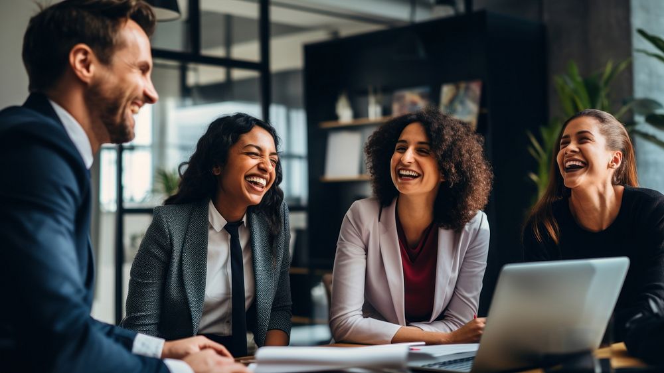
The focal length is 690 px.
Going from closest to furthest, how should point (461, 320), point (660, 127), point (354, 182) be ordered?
point (461, 320), point (660, 127), point (354, 182)

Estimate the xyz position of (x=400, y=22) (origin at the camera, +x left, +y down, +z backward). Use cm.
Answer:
(-66, -157, -665)

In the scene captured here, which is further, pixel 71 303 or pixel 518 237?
pixel 518 237

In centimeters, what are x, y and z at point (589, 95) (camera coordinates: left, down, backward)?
(-165, -58, -444)

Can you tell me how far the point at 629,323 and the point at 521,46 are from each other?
4.06m

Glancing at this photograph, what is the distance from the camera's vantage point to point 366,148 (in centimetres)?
262

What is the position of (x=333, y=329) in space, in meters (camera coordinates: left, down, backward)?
(0.00, 0.42, -2.05)

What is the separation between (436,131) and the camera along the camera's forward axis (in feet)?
7.72

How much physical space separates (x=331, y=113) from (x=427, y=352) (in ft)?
15.7

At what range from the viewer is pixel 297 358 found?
1.11 meters

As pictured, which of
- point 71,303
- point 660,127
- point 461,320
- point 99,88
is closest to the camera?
point 71,303

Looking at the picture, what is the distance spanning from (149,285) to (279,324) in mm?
432

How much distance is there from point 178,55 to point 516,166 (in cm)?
257

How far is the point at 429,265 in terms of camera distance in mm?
2232

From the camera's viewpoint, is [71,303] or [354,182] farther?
[354,182]

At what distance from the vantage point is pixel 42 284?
1098 mm

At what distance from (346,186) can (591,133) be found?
3.99 m

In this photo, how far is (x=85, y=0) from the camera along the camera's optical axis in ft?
4.48

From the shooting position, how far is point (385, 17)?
6.57 meters

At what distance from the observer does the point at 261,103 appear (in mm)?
5465

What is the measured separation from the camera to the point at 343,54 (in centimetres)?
611

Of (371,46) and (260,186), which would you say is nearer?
(260,186)

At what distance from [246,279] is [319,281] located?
4.01 meters
